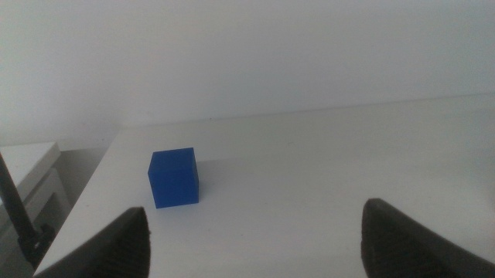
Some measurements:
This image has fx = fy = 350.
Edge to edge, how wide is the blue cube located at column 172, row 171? 53 millimetres
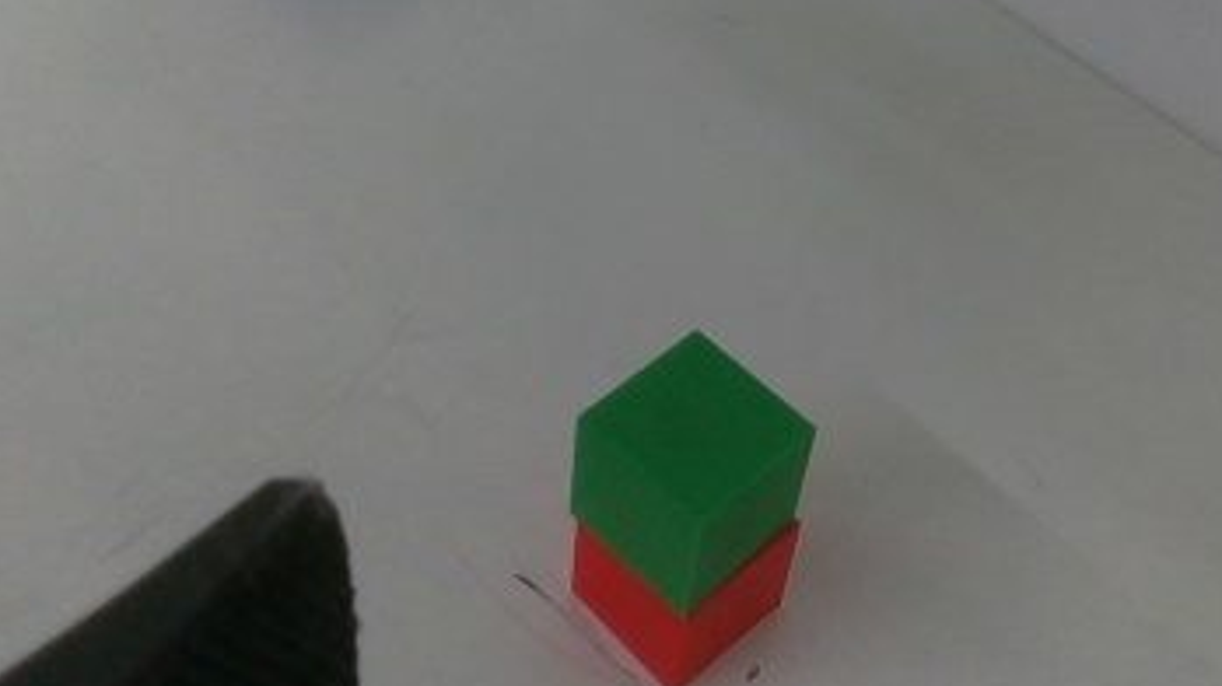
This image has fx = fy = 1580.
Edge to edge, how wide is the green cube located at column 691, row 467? 67 millimetres
